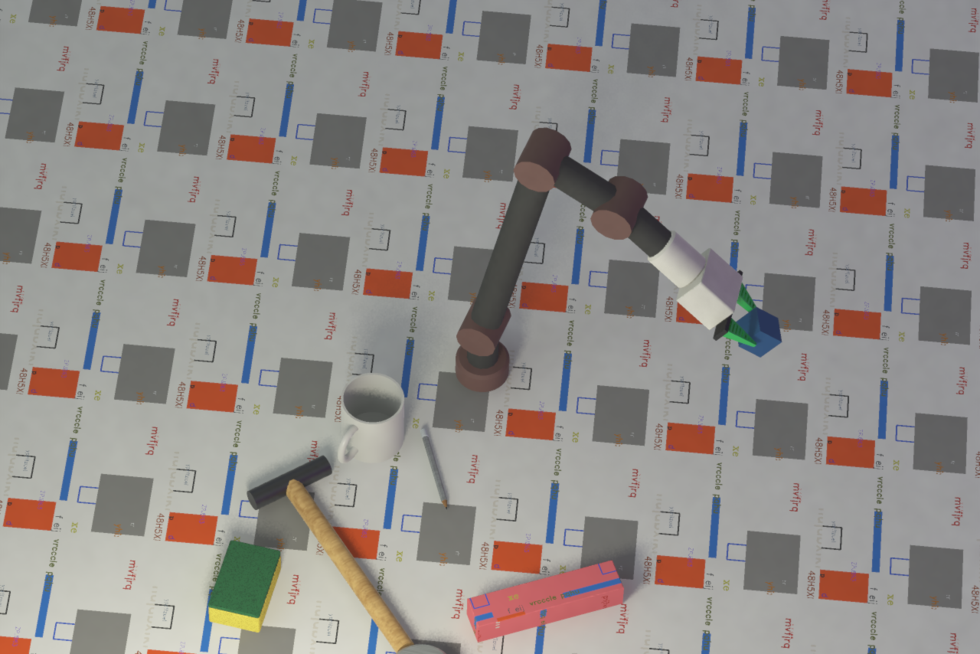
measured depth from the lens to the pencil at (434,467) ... 5.7 m.
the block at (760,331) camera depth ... 5.4 m.
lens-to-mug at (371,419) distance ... 5.7 m.
